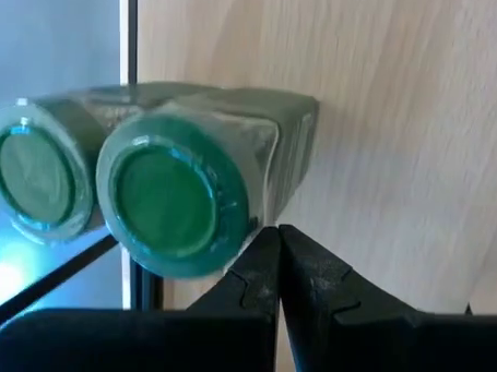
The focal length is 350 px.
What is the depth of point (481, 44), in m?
0.142
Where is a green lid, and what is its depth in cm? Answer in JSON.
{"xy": [32, 171], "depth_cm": 9.9}
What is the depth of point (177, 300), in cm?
30.0
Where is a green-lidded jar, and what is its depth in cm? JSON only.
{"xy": [202, 165], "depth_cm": 8.1}
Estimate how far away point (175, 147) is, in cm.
8.1
